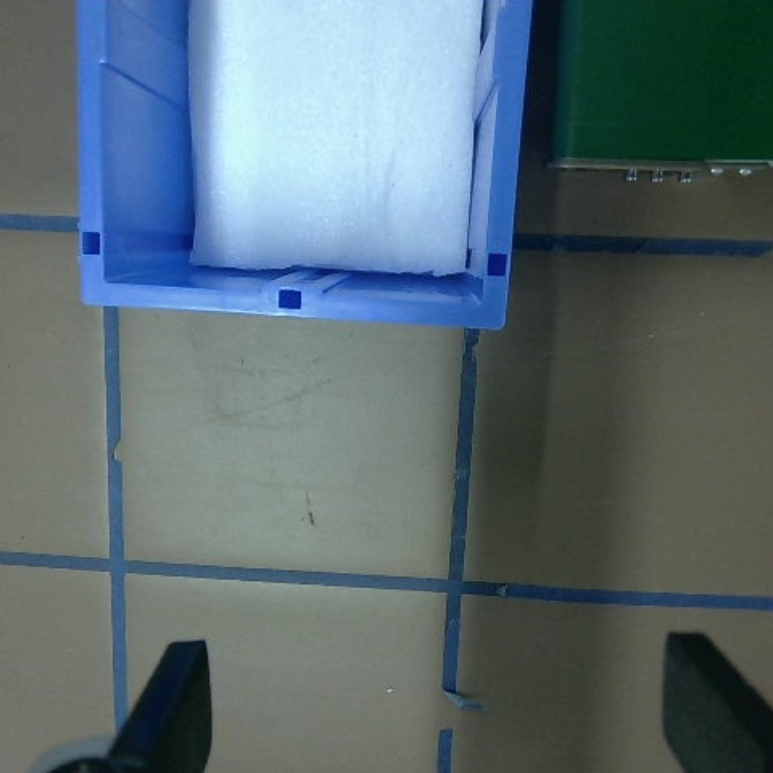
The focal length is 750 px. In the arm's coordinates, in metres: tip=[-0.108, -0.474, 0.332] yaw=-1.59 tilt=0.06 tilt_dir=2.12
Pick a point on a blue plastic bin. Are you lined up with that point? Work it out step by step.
Blue plastic bin: pixel (134, 111)
Going straight down, the gripper lands at: (422, 400)
Offset right in the picture ≈ -0.141 m
Offset up in the picture ≈ 0.164 m
Picture right, in the arm's axes = (cos(yaw), sin(yaw)) = (cos(-1.59), sin(-1.59)) = (-0.019, -1.000)
Picture up, in the arm's axes = (-sin(yaw), cos(yaw)) = (1.000, -0.019)
Move = offset right · picture right + offset up · picture up = -0.141 · (-0.019, -1.000) + 0.164 · (1.000, -0.019) = (0.167, 0.138) m
Goal = tip + move = (-0.108, -0.474) + (0.167, 0.138) = (0.059, -0.336) m
Length of the move = √(0.167² + 0.138²) = 0.217 m
Lined up (within 0.02 m)? 0.217 ≥ 0.02, so no
